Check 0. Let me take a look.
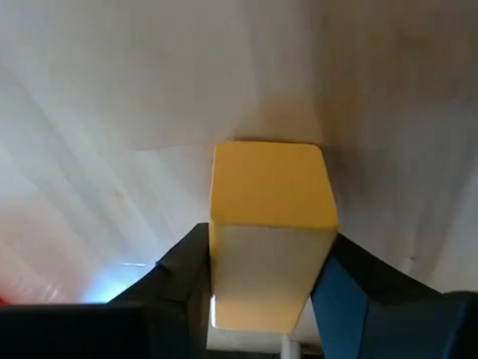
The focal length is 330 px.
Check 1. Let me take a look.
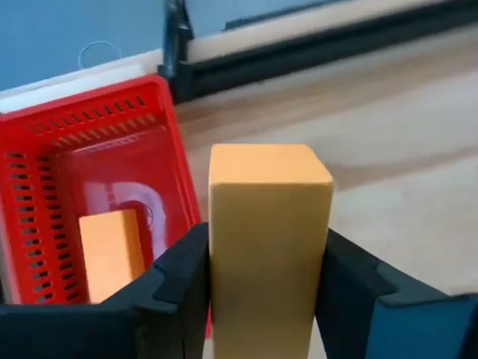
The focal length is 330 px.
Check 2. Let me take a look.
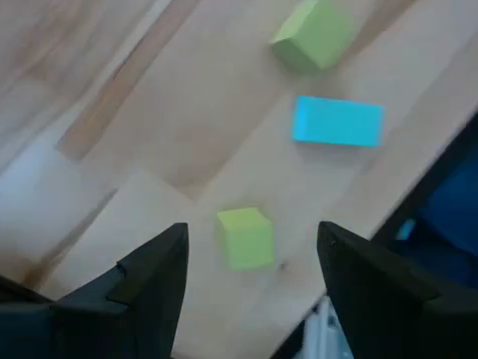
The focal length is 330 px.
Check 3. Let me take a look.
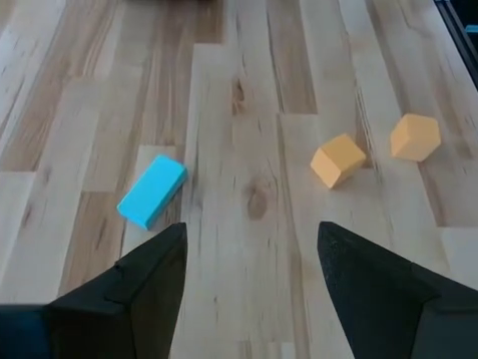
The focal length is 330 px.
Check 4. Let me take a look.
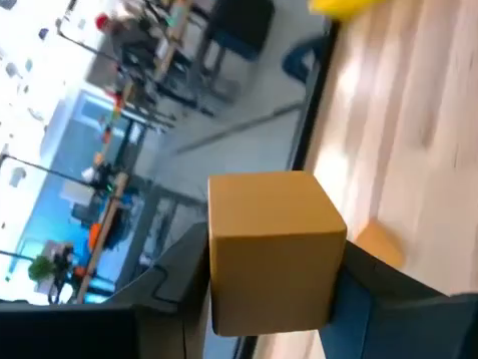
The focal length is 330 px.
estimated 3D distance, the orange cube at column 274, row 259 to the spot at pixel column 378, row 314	2.3cm.
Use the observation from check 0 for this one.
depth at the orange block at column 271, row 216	7.3cm.
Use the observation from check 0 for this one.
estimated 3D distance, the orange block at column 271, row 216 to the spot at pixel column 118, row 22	5.6cm.
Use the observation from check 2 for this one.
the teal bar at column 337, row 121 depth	21.6cm.
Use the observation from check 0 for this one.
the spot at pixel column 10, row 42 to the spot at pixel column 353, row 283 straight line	9.8cm.
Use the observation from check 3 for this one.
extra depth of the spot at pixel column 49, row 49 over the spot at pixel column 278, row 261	9.5cm.
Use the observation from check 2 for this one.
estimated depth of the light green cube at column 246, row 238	20.3cm.
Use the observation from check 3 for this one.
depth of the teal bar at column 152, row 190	26.4cm.
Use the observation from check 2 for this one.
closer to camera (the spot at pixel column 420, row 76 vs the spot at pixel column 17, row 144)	The spot at pixel column 17, row 144.
